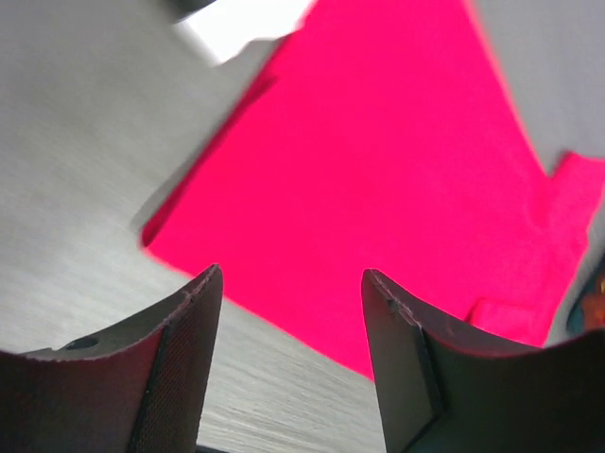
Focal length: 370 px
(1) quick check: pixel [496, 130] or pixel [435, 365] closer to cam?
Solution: Comparing pixel [496, 130] with pixel [435, 365], the nearer to the camera is pixel [435, 365].
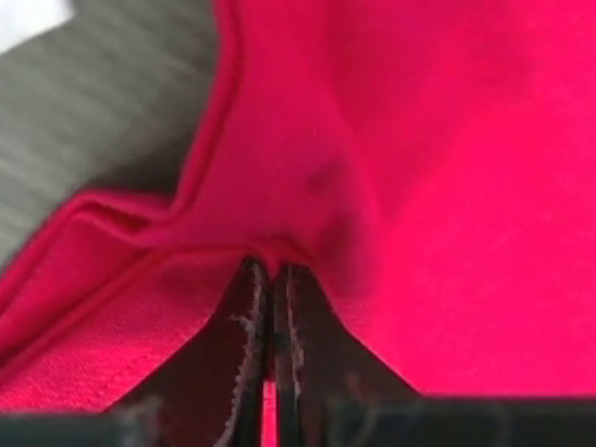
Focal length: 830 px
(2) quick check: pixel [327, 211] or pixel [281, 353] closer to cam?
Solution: Comparing pixel [327, 211] with pixel [281, 353], the nearer to the camera is pixel [281, 353].
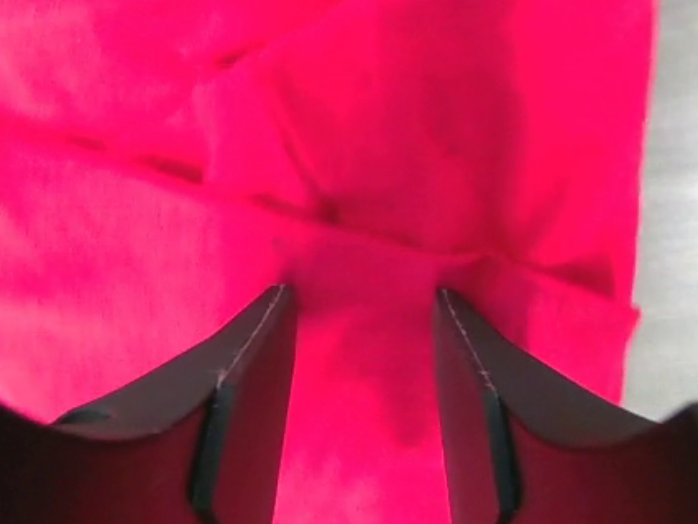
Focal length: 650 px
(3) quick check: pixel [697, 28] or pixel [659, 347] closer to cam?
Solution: Comparing pixel [697, 28] with pixel [659, 347], the nearer to the camera is pixel [697, 28].
